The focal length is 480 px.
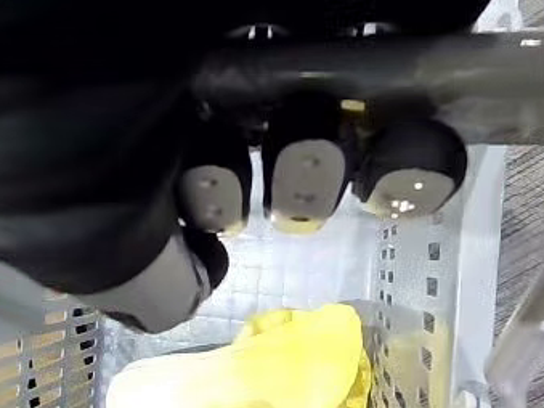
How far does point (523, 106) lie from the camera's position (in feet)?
0.238

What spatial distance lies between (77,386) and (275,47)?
1.122ft

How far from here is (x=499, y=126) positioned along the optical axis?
78mm

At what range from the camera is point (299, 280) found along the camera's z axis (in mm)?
380

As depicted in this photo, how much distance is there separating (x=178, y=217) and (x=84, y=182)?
1.09 inches

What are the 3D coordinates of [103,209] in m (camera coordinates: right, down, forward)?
(-0.023, 0.001, 0.064)

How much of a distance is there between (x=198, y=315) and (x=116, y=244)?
1.083 feet

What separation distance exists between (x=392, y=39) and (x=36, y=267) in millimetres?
60

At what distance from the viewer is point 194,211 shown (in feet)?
0.286

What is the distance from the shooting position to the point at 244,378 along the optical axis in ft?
1.104

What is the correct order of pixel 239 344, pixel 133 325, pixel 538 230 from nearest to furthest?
pixel 133 325
pixel 239 344
pixel 538 230

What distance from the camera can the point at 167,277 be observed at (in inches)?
3.37

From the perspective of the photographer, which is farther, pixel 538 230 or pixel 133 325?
pixel 538 230

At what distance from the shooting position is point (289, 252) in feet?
1.268

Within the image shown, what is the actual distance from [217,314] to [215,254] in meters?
0.290

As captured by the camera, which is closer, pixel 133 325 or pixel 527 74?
pixel 527 74

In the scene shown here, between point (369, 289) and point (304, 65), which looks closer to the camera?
point (304, 65)

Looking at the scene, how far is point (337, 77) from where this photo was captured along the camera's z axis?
0.238 ft

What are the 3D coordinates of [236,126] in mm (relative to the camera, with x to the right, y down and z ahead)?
(-6, -13, 81)

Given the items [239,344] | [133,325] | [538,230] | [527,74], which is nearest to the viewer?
[527,74]

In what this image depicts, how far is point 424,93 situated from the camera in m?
0.072

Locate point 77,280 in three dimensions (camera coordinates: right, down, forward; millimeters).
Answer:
(-30, 12, 72)

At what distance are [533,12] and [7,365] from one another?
2.155ft
